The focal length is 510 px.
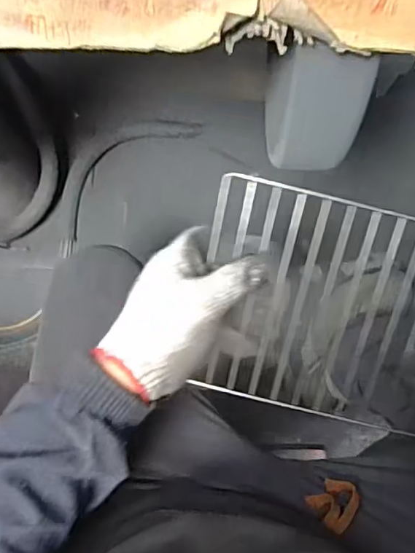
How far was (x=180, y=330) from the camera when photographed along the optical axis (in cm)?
37.7

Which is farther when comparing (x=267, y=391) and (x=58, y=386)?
(x=267, y=391)

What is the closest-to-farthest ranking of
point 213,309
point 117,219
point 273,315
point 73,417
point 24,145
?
point 73,417, point 213,309, point 273,315, point 24,145, point 117,219

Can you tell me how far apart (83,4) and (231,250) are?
197 mm

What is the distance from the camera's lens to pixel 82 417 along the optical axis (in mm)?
350

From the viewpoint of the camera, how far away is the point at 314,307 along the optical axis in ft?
1.407

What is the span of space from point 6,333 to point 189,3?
2.737ft

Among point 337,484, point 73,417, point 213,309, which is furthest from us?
point 337,484

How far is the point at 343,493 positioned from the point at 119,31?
1.414 feet

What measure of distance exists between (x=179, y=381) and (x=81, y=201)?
68.5 cm

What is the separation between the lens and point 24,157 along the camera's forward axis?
3.051 ft

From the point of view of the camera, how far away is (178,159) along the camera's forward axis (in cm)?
103.5

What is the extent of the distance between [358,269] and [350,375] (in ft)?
0.307

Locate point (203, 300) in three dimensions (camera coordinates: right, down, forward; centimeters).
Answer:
(-0.3, 1.9, 38.6)

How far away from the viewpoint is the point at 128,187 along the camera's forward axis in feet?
3.394

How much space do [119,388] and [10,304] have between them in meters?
0.737

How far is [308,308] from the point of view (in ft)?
1.410

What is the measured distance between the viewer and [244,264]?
40.6cm

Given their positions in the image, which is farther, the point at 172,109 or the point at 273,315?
the point at 172,109

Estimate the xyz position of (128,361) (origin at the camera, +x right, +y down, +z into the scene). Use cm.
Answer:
(-5.6, 6.2, 36.6)

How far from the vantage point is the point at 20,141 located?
3.000 ft

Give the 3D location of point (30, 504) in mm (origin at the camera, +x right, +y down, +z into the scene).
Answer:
(-119, 154, 338)

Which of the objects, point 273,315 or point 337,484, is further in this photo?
point 337,484
